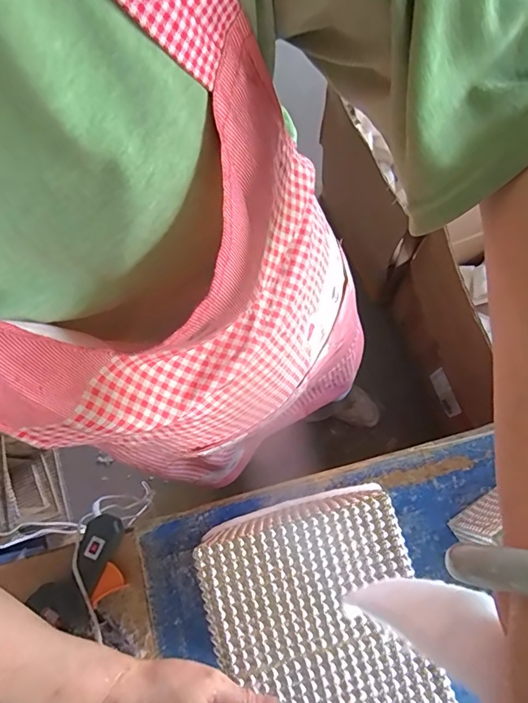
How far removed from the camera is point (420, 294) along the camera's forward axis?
1.147m

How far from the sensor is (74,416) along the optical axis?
26.5 cm

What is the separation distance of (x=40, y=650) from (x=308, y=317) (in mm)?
340

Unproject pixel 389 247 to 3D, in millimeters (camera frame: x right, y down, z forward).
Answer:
(304, -247, 1095)

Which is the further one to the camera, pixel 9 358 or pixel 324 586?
pixel 324 586

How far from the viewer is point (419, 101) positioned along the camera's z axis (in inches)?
7.67

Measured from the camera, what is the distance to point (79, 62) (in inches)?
6.85

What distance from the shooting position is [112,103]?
0.182 m

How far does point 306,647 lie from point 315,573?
6.8 cm

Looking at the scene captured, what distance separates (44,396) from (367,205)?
0.984m

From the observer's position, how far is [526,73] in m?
0.198

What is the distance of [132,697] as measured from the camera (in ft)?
1.065

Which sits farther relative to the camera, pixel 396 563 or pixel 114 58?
pixel 396 563

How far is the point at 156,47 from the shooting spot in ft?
0.599

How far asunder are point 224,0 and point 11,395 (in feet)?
0.657

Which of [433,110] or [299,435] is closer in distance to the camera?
[433,110]

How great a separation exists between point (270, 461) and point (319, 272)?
3.071ft

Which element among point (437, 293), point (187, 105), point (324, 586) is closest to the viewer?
point (187, 105)

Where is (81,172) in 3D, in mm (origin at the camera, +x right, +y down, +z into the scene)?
(-72, -70, 189)

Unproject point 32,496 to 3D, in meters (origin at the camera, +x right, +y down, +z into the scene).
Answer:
(-0.711, 0.454, 1.405)

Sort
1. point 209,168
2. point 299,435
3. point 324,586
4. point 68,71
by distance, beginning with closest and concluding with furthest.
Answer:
point 68,71
point 209,168
point 324,586
point 299,435

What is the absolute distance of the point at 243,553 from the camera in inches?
17.02

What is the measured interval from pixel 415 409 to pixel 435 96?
3.758 feet
